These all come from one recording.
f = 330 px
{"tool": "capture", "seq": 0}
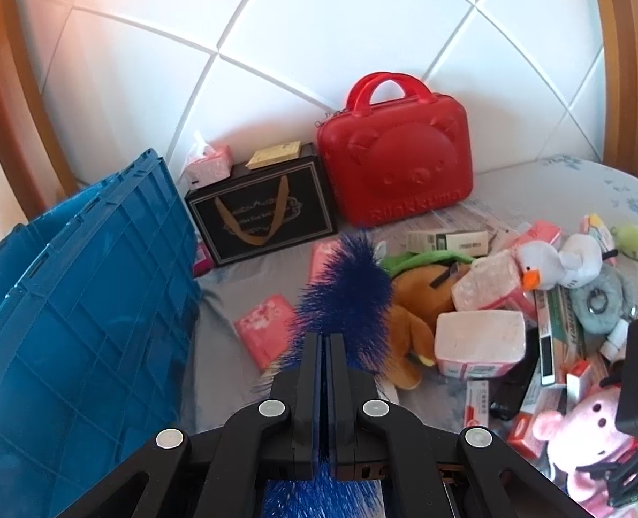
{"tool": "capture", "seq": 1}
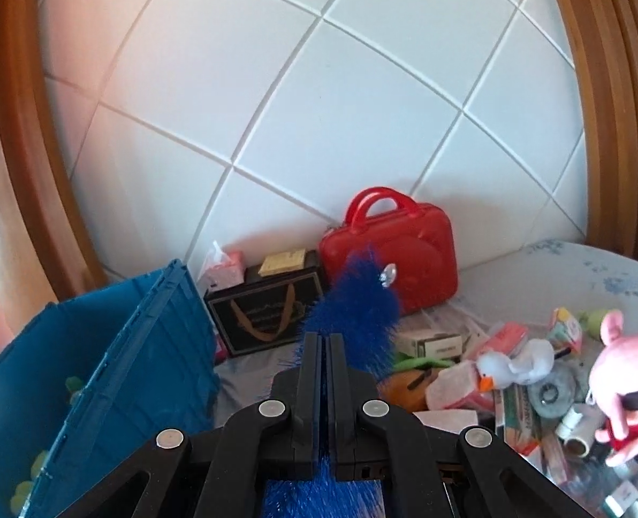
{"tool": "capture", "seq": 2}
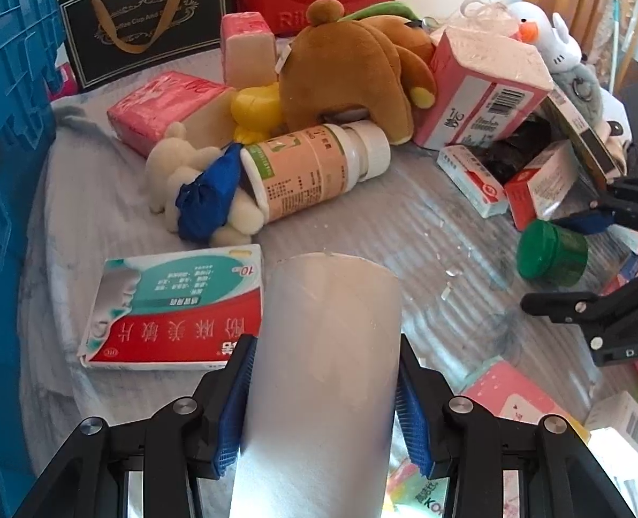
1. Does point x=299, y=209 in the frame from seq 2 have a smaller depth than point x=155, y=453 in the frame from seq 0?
No
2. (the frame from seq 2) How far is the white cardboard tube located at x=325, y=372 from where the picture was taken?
80 mm
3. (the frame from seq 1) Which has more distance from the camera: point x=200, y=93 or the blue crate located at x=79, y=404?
Point x=200, y=93
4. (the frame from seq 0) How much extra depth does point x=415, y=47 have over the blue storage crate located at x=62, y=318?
397 mm
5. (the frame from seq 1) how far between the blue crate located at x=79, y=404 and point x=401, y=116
836 mm
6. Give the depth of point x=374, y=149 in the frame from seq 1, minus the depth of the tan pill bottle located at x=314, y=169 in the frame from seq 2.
569 mm
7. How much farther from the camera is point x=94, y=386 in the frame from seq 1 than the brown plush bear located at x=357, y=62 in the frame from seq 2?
90 mm
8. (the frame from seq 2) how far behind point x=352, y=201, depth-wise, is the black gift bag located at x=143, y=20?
115 mm
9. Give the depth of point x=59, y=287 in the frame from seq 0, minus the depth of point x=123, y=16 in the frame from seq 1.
-347 mm
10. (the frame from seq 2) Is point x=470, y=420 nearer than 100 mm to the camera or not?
Yes
